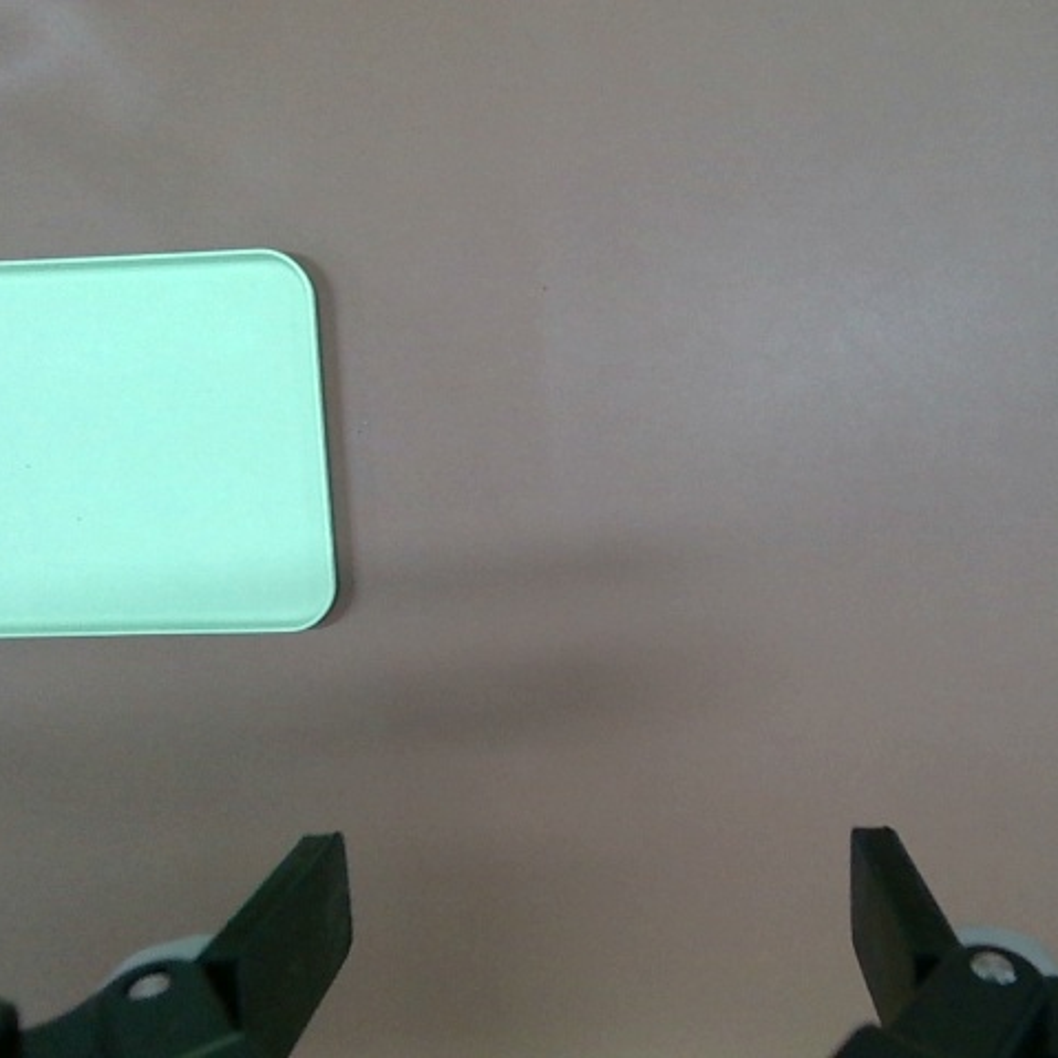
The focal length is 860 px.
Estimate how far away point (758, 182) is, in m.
0.565
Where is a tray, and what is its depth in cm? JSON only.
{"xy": [138, 460], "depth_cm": 60.6}
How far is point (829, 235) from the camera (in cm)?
56.6
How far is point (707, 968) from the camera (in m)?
0.633
